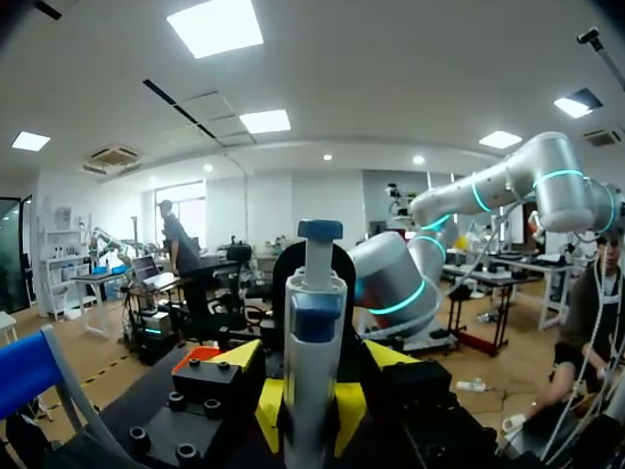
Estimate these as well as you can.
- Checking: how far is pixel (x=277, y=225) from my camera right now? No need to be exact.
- Pixel (x=277, y=225) sits about 206 in away.
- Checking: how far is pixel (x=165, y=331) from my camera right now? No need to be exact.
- Pixel (x=165, y=331) sits about 84 in away.
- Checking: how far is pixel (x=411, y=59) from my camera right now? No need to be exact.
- Pixel (x=411, y=59) sits about 65 in away.
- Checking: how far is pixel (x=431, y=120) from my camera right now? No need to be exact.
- Pixel (x=431, y=120) sits about 112 in away.
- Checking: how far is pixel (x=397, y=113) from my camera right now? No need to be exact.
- Pixel (x=397, y=113) sits about 110 in away.
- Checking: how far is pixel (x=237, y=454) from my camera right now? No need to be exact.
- Pixel (x=237, y=454) sits about 11 in away.
